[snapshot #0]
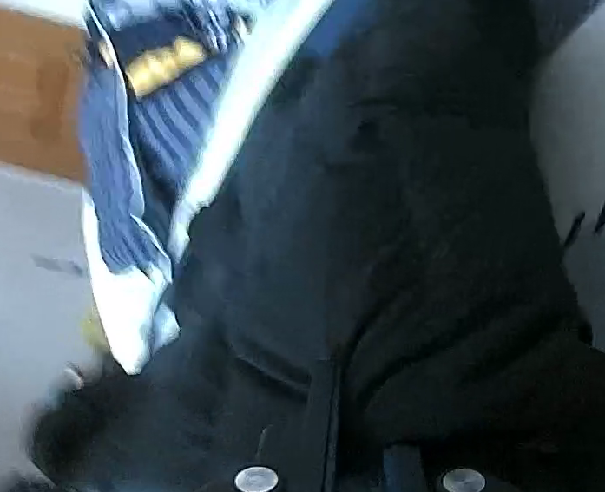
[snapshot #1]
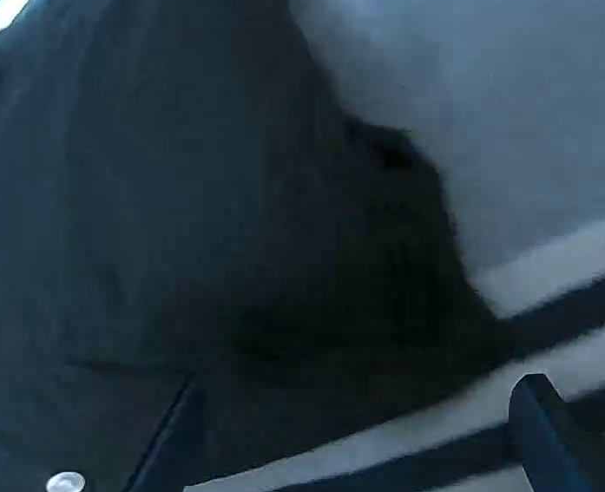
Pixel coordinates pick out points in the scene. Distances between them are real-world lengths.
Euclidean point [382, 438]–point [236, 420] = 4.2 centimetres
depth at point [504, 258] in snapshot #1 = 14.8 centimetres
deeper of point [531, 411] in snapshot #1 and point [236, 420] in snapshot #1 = Point [236, 420] in snapshot #1
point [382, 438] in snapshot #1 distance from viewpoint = 14.2 centimetres
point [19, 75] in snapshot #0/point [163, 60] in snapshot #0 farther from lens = Point [19, 75] in snapshot #0
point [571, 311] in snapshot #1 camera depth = 13.3 centimetres
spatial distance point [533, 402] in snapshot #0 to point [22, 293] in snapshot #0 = 253.1 centimetres
